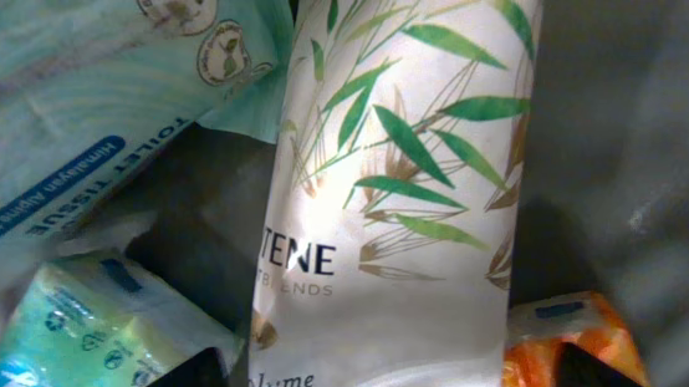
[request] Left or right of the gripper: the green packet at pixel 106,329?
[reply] left
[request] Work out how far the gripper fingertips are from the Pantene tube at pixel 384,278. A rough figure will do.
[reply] around 3 centimetres
